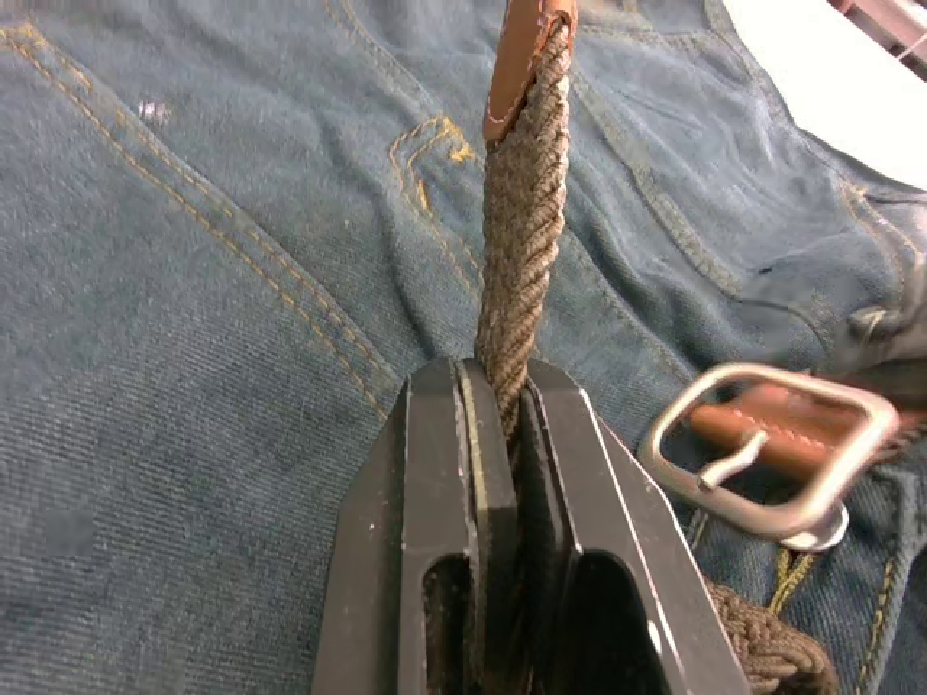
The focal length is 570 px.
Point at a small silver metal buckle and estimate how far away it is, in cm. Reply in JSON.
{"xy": [808, 524], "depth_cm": 10.6}
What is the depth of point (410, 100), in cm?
19.2
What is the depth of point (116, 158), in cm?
14.0
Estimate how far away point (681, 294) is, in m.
0.189
